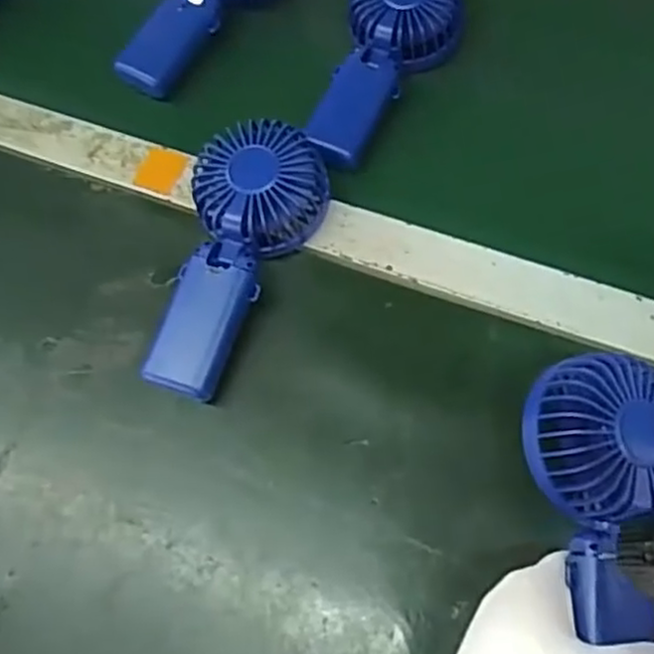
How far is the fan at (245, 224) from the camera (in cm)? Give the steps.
Endpoints: (283, 122), (190, 397)
Physical size ~ 18.3 cm
Apparent size = sqrt((283 - 190)**2 + (397 - 122)**2) = 290 px
Focal length ~ 720 px
Depth = focal length * physical size / apparent size = 720 * 18.3 / 290 = 45.4 cm
